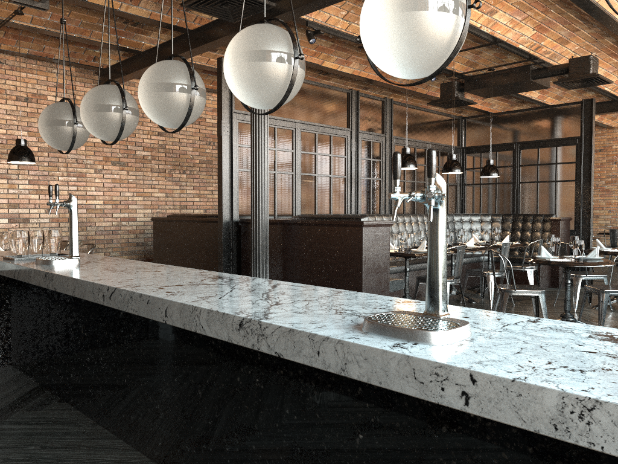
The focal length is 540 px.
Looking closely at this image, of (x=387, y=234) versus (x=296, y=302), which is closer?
(x=296, y=302)

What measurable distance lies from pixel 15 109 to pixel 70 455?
22.0 ft

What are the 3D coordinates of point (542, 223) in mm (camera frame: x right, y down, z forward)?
(3911, -137, 8973)

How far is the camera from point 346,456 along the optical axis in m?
1.75

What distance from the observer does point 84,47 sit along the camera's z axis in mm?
7901

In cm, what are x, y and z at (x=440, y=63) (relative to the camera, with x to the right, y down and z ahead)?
(40, -52, 164)

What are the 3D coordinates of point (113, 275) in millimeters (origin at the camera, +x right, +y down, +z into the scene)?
(-1077, 237, 2943)

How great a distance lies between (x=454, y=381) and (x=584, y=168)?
881cm

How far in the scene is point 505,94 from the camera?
9.01 m

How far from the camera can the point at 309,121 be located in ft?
24.6

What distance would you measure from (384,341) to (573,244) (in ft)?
15.0

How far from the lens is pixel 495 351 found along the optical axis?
1.35 metres

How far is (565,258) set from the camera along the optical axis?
5654 millimetres

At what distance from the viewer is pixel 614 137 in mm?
14398

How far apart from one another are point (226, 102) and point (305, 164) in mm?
1506

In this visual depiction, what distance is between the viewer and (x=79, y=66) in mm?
8299

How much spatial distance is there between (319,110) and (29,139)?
4.38 m

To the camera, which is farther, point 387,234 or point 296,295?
point 387,234

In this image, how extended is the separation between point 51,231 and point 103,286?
1.74m

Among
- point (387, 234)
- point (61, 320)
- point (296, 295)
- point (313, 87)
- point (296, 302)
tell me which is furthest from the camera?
point (313, 87)

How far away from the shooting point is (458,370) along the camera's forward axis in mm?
1222

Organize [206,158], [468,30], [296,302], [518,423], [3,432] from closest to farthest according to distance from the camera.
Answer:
[518,423] < [296,302] < [3,432] < [468,30] < [206,158]

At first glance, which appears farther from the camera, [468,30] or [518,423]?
[468,30]
